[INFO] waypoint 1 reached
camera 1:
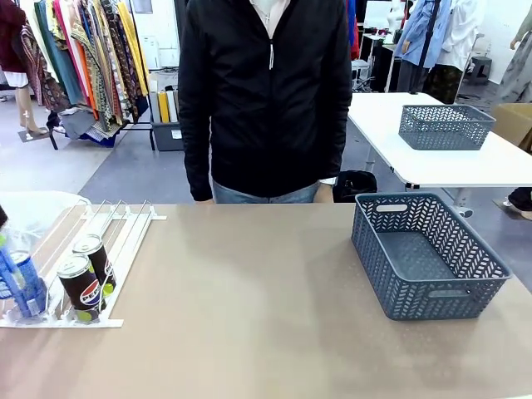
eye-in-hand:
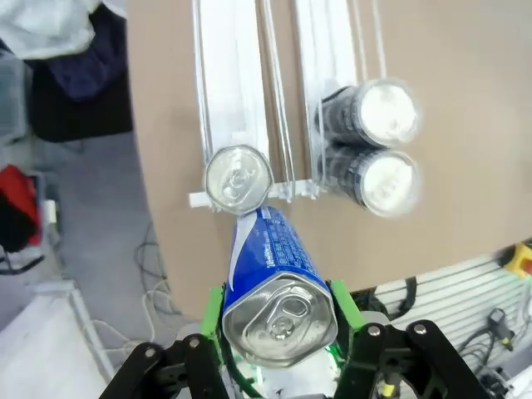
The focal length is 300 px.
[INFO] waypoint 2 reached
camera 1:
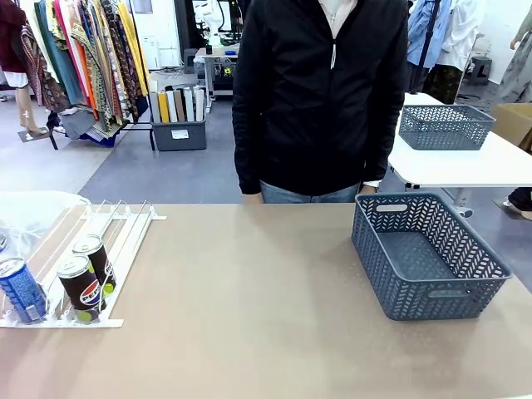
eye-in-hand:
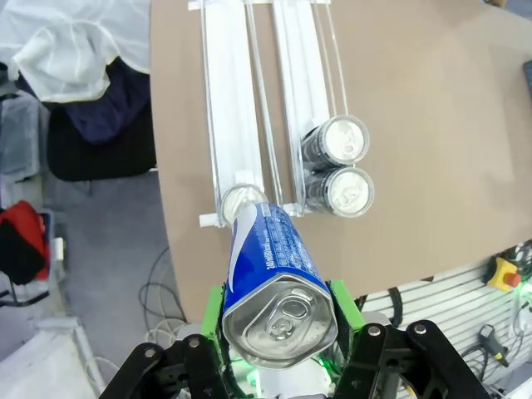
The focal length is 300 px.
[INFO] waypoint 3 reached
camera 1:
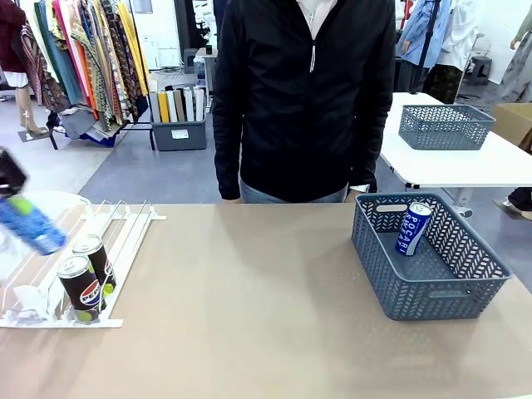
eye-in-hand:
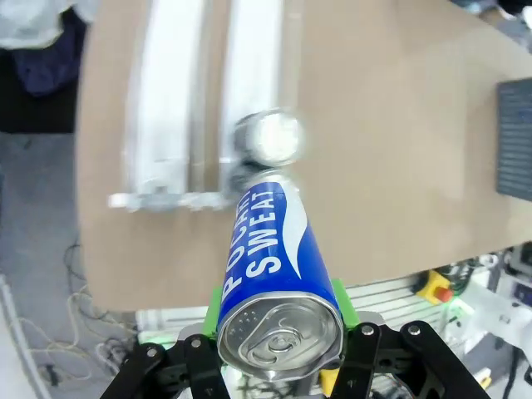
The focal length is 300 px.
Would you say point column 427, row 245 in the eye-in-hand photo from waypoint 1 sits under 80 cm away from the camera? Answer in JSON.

{"value": true}

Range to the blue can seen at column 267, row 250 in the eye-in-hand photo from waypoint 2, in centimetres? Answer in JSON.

{"value_cm": 14.1}

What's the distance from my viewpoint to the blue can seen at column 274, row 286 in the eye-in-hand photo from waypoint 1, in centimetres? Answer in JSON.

{"value_cm": 11.6}

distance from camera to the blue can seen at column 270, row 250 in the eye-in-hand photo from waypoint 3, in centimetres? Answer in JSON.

{"value_cm": 12.8}

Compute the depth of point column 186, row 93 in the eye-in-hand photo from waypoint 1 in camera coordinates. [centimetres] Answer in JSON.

{"value_cm": 33.3}

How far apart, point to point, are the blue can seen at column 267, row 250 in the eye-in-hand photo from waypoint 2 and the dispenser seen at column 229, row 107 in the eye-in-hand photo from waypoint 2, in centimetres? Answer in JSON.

{"value_cm": 34.7}

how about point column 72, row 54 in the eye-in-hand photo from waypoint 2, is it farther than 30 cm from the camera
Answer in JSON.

{"value": true}

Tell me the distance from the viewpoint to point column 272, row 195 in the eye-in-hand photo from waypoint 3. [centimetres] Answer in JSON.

{"value_cm": 18.7}

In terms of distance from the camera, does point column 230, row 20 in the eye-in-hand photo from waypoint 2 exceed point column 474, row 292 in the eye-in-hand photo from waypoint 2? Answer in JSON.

{"value": false}

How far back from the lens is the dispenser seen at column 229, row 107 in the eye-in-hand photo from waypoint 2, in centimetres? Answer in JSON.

{"value_cm": 43.9}

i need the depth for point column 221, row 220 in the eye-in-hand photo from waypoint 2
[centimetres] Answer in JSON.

{"value_cm": 44.2}

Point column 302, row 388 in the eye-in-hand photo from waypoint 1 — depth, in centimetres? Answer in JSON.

{"value_cm": 42.0}

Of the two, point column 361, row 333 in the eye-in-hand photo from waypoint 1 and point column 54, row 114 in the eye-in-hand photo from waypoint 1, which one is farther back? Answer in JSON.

{"value": "point column 54, row 114 in the eye-in-hand photo from waypoint 1"}

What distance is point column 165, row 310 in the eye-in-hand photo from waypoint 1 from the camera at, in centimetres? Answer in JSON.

{"value_cm": 136.5}

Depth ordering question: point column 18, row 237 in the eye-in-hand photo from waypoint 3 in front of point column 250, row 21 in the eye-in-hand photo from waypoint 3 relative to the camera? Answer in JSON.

{"value": false}

